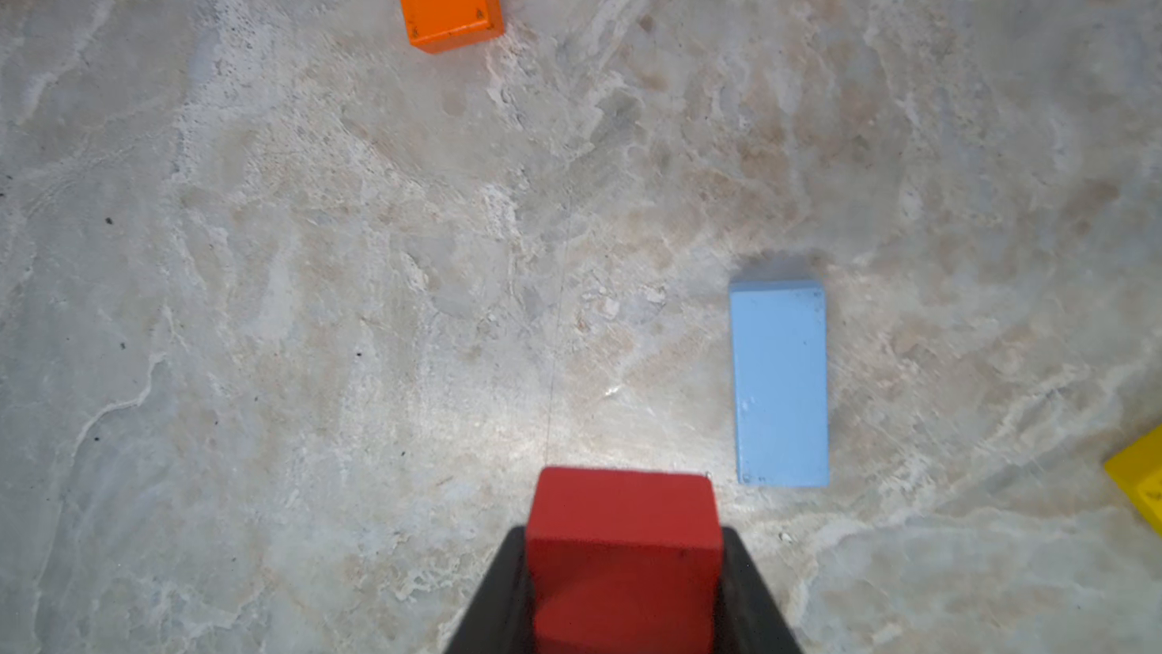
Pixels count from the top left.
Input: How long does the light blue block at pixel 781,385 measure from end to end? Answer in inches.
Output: Taking its longest dimension, the light blue block at pixel 781,385 measures about 2.5 inches.
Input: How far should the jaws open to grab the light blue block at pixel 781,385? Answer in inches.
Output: The light blue block at pixel 781,385 measures 1.1 inches across.
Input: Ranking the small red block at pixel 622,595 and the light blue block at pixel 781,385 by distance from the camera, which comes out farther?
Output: For the small red block at pixel 622,595 versus the light blue block at pixel 781,385, the deeper object is the light blue block.
